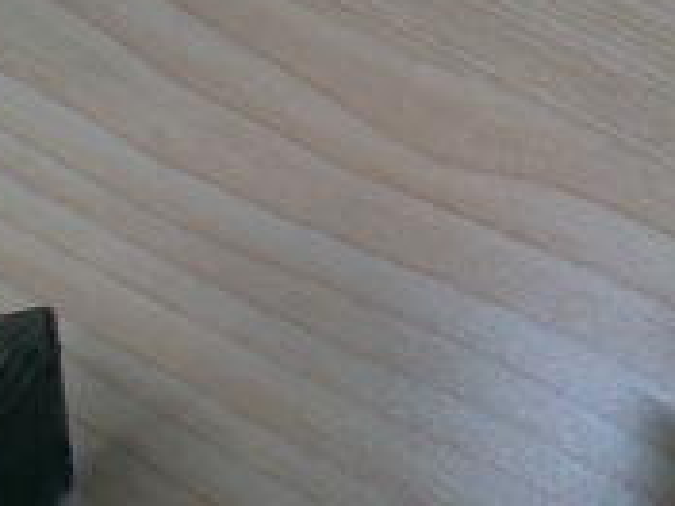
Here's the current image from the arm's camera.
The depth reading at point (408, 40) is 14.2cm.
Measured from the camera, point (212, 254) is 12.0cm away.
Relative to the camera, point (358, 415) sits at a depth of 10.8cm.
